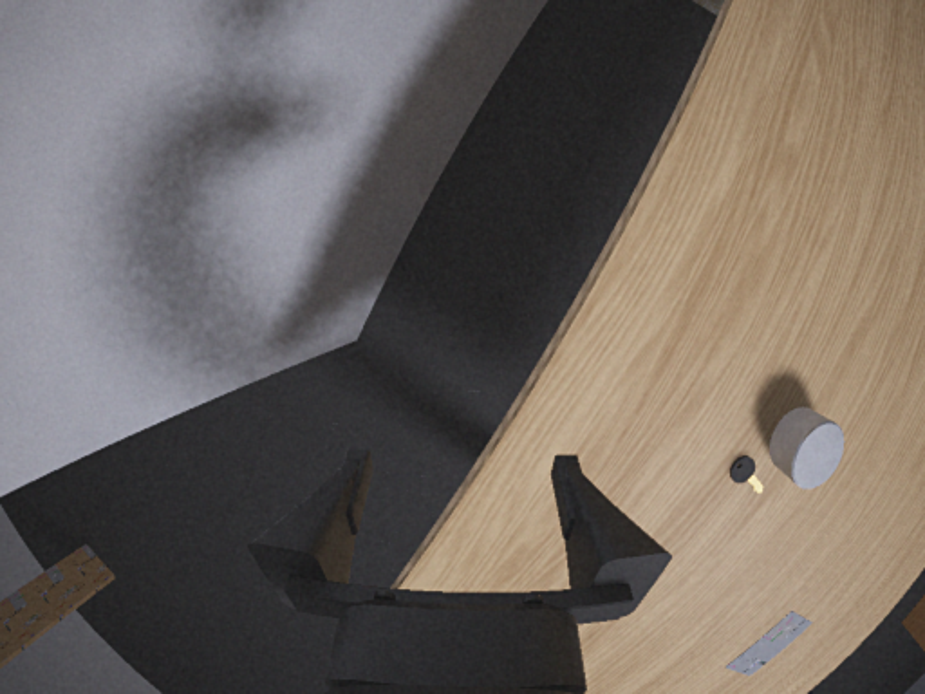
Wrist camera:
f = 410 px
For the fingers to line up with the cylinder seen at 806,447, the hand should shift 8 inches to the right.
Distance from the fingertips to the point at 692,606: 11 inches.
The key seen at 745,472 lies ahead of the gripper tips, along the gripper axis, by 2 inches.
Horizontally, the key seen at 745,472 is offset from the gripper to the right.
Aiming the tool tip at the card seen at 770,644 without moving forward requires 12 inches to the right and 10 inches down.
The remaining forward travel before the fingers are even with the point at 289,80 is 13 inches.
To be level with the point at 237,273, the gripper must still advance 13 inches.
